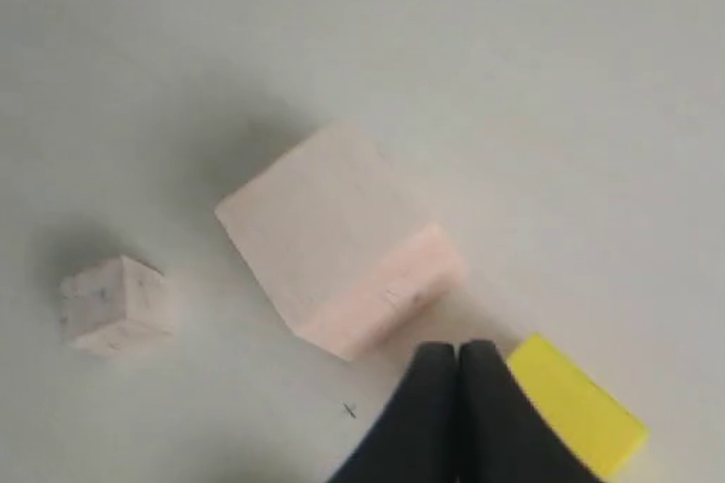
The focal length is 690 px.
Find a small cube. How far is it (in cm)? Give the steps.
Position in the image: (117, 304)
Edge pixels: (99, 264), (127, 349)
Size in pixels = √((127 - 99)² + (349 - 264)²) = 89 px
Real size ≈ 5.1 cm
Depth = focal length × real size / size in pixels = 690 × 5.1 / 89 = 39.5 cm
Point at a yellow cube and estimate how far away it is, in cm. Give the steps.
Position in the image: (593, 424)
Edge pixels: (517, 348), (628, 458)
Size in pixels = √((628 - 517)² + (458 - 348)²) = 156 px
Real size ≈ 5.9 cm
Depth = focal length × real size / size in pixels = 690 × 5.9 / 156 = 26.1 cm
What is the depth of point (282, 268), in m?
0.31
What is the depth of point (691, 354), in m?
0.33
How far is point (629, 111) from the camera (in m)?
0.39
